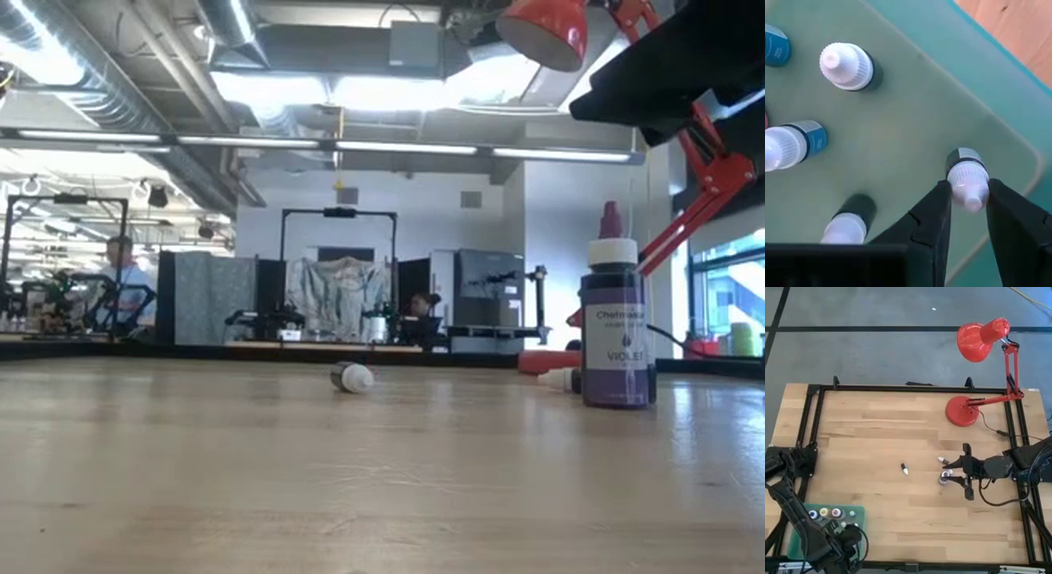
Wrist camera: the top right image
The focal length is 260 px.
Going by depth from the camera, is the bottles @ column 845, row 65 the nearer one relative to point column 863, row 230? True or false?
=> True
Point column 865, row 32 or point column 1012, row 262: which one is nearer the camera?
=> The nearer one is point column 1012, row 262.
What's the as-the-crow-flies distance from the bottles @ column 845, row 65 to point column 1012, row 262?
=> Somewhere around 3.2 in.
